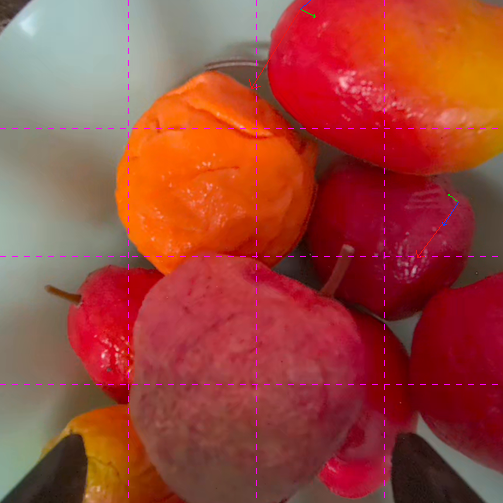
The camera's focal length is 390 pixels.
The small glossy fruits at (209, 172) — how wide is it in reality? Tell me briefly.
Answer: Somewhere near 2.6 inches.
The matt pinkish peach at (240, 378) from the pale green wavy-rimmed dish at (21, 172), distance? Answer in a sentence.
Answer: They're about 4.0 inches apart.
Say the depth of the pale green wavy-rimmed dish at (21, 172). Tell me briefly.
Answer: Estimated at 5.3 inches.
